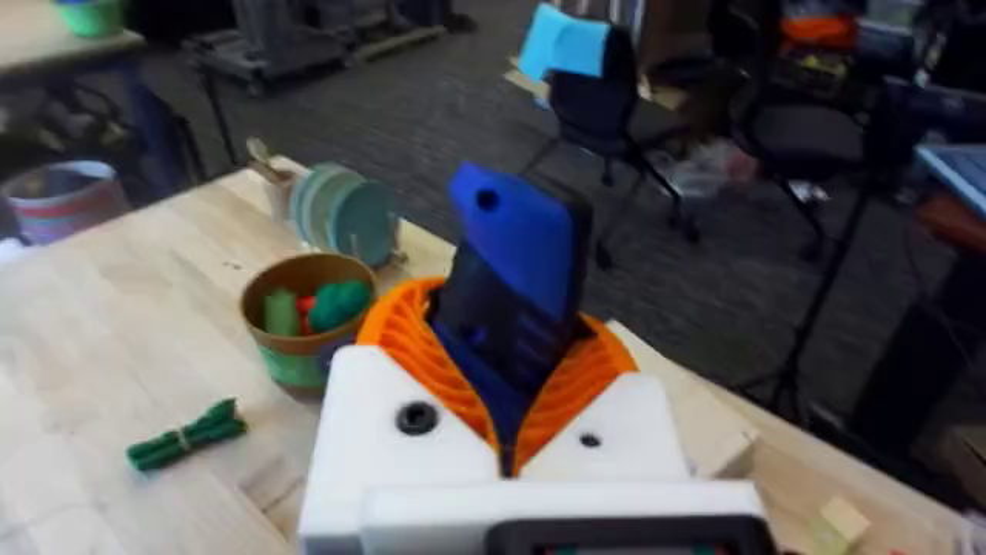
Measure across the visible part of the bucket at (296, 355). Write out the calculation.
Physical span ≈ 14.2 cm
Edge pixels: (266, 368), (335, 255)
Span in pixels = sqrt((335 - 266)^2 + (368 - 255)^2) = 132 px
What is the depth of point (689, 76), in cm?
284.9
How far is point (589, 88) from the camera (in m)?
2.056
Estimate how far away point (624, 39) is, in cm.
185.4
